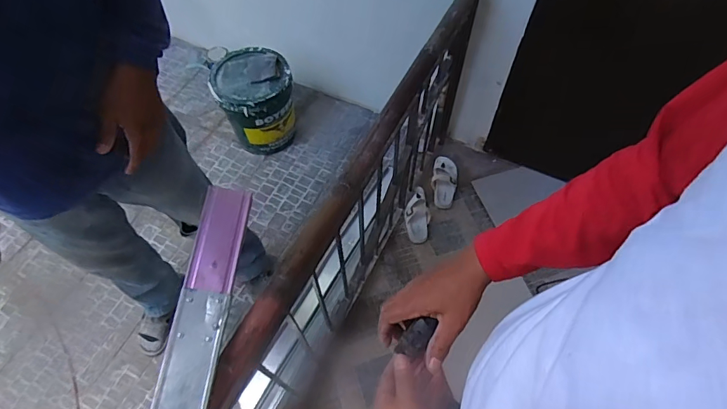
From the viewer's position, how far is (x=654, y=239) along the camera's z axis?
249mm

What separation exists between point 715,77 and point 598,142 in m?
1.675

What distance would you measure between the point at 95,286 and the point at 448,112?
1.510 metres

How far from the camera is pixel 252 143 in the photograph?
1.826 meters

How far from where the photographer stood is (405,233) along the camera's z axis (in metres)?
1.658

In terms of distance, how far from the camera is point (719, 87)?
0.322 metres

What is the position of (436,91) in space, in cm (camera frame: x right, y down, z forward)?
(23.4, -36.0, 132.4)

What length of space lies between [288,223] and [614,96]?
1415mm

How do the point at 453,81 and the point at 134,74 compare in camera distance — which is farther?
the point at 453,81

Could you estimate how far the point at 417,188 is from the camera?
170.1 cm

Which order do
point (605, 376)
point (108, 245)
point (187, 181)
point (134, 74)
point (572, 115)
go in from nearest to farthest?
point (605, 376), point (134, 74), point (187, 181), point (108, 245), point (572, 115)

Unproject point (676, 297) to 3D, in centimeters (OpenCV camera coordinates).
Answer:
(16.1, 4.8, 21.3)

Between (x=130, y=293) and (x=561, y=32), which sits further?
(x=561, y=32)

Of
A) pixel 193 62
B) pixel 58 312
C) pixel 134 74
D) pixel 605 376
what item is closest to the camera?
pixel 605 376

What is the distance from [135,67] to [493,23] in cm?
144.2

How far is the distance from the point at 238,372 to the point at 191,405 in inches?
3.55

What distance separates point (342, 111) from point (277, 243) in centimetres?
71.6

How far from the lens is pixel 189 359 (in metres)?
0.614

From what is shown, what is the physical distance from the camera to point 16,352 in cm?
143.1

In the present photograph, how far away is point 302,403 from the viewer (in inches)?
49.74

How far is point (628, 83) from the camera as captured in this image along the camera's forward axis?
1638mm

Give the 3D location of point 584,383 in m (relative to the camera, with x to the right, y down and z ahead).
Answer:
(0.132, 0.106, 0.247)

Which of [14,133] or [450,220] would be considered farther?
[450,220]
